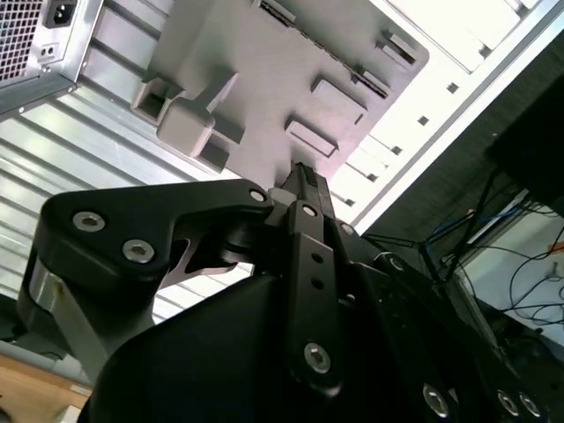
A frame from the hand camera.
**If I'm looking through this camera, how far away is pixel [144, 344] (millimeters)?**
Maybe 60 mm.

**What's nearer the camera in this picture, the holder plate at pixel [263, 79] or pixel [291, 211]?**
Pixel [291, 211] is nearer.

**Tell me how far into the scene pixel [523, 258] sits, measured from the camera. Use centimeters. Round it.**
131 cm.

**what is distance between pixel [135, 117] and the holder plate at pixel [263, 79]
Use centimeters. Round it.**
Straight line: 14 cm.

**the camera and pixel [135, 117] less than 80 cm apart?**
yep

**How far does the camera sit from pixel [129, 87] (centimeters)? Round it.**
Roughly 35 cm.

